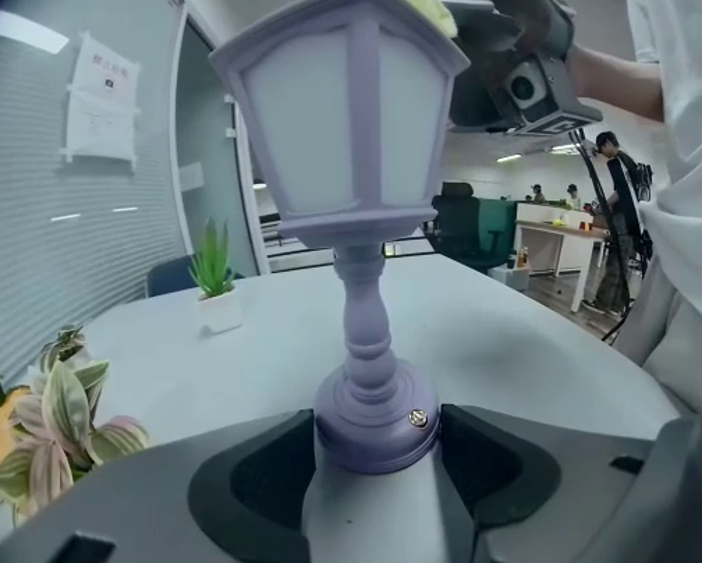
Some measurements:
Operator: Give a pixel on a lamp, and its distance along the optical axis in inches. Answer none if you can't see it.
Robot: (350, 128), 1.7 inches
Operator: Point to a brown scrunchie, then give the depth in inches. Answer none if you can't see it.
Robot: none
